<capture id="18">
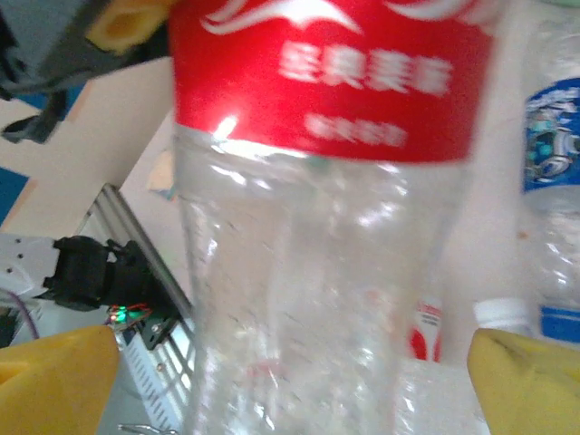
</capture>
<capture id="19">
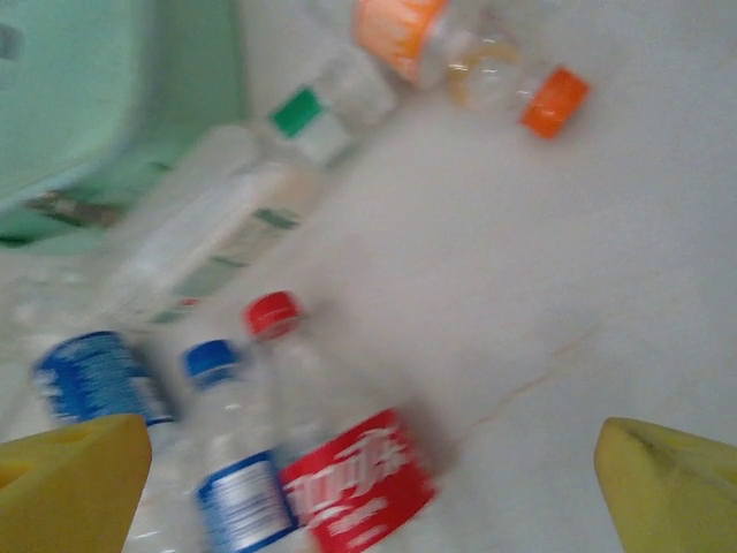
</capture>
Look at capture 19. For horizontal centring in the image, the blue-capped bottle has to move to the right.
